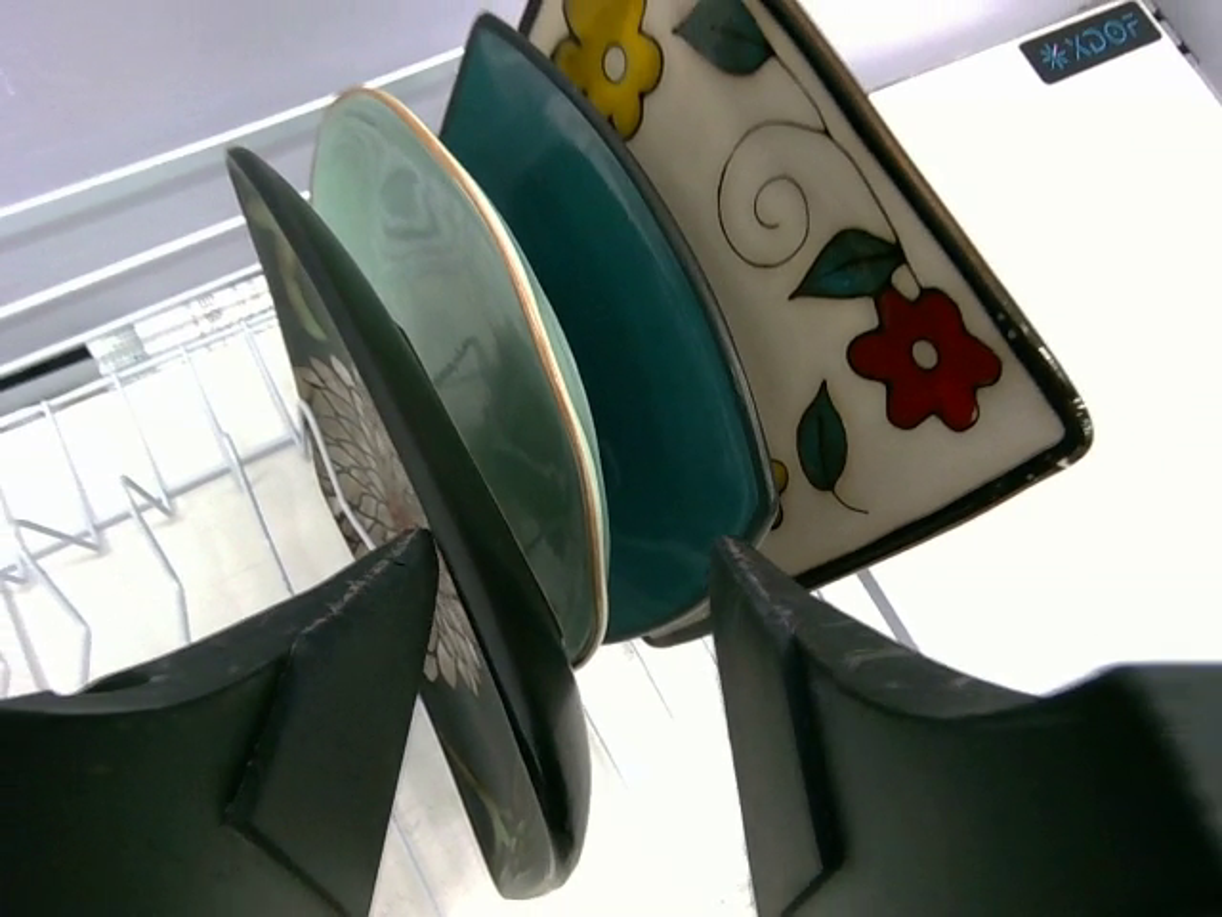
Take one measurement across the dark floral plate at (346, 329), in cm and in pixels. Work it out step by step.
Real size ≈ 16.8 cm
Edges: (270, 169), (574, 861)
Size in pixels = √((574 − 270)² + (861 − 169)²) = 756 px
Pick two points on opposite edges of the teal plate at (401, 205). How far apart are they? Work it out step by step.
Real size ≈ 14.3 cm
Edges: (342, 95), (606, 563)
Size in pixels = √((606 − 342)² + (563 − 95)²) = 537 px
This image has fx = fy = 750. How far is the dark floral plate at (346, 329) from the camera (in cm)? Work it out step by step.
Depth = focal length × real size / size in pixels = 750 × 16.8 / 756 = 16.7 cm
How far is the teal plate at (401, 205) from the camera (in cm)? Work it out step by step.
Depth = focal length × real size / size in pixels = 750 × 14.3 / 537 = 20.0 cm
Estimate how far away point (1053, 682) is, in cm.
37.0
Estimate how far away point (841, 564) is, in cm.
21.8
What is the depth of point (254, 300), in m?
0.357
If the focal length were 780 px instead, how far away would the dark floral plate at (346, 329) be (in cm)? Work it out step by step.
Depth = focal length × real size / size in pixels = 780 × 16.8 / 756 = 17.3 cm
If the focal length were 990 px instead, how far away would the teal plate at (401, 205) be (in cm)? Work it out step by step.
Depth = focal length × real size / size in pixels = 990 × 14.3 / 537 = 26.4 cm
